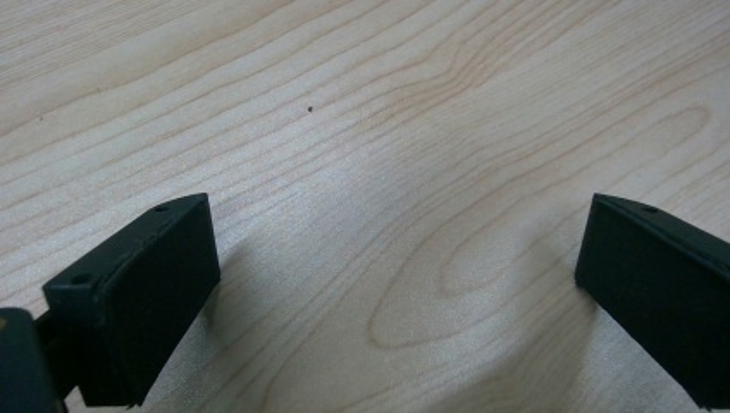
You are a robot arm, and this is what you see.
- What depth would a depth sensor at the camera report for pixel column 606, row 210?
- 3.0 in
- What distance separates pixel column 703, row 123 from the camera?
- 4.5 in
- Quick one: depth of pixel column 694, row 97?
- 4.7 in
